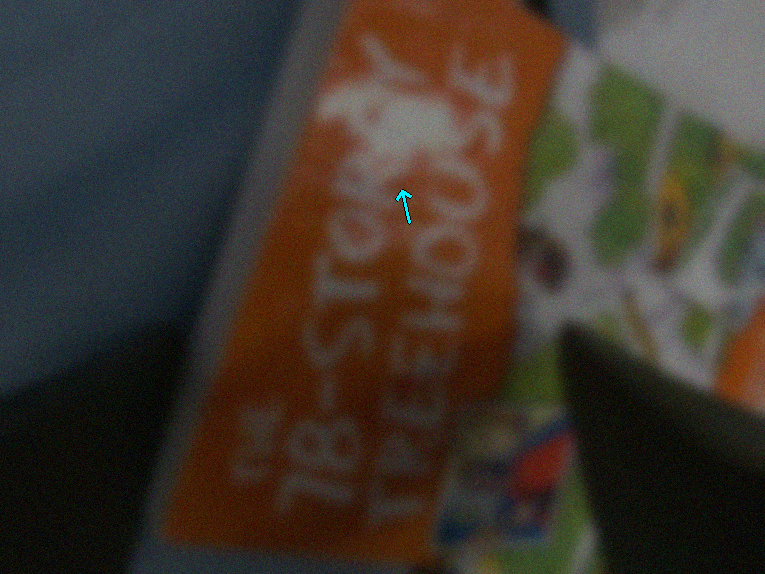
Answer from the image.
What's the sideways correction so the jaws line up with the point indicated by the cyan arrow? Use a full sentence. To be in line with the point indicated by the cyan arrow, the fingertips should slide 0.8cm right.
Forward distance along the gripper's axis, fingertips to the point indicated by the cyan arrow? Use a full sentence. The axial distance from the jaws to the point indicated by the cyan arrow is 1.3cm.
